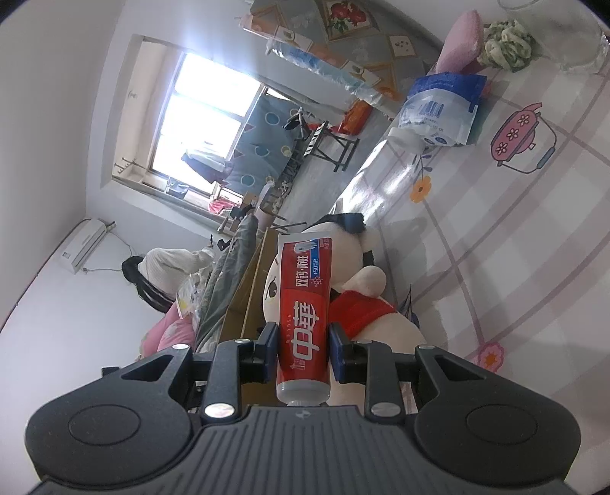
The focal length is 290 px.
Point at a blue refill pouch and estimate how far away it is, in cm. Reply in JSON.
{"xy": [441, 111], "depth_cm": 22.9}
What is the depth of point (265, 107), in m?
3.43
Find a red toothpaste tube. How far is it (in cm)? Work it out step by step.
Position in the image: (305, 305)
Endpoints: (279, 318), (328, 319)
Span in the image = sqrt((328 - 279)^2 + (319 - 318)^2) = 49 px
Physical span ≈ 2.1 cm
Distance = focal length * physical span / span in the image = 290 * 2.1 / 49 = 12.4 cm
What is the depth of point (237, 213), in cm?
201.9
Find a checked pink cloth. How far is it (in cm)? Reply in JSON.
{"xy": [514, 248], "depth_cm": 15.3}
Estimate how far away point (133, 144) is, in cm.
337.9
